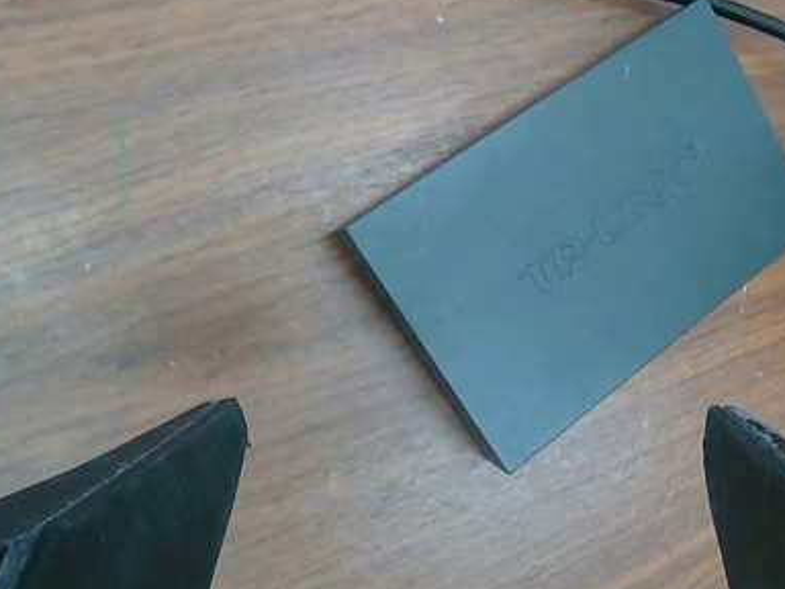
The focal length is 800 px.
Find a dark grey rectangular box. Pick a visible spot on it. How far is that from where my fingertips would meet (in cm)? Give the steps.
Where the fingertips would meet: at (469, 418), depth ≈ 14.8 cm
Dark grey rectangular box: at (544, 260), depth ≈ 27.2 cm
Forward = object depth − fingertip depth = 27.2 − 14.8 = 12.4 cm
Right of the fingertips ≈ 1.9 cm
Down from the fingertips ≈ -3.3 cm
Total distance = √(forward² + right² + down²) = √(12.4² + 1.9² + (-3.3)²) = 13.0 cm
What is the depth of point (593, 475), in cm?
30.9
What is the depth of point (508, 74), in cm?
29.3
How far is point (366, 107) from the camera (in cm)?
27.4
